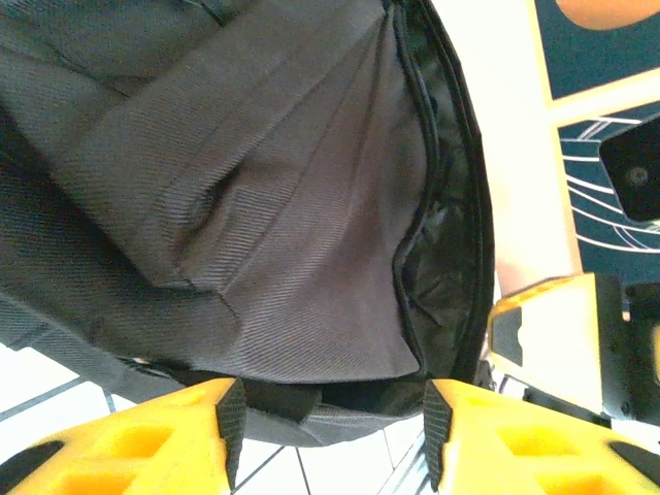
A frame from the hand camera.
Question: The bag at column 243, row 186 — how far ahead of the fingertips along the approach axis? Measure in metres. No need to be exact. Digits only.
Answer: 0.06

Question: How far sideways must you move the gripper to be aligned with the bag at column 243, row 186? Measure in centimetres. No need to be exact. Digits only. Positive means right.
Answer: -3

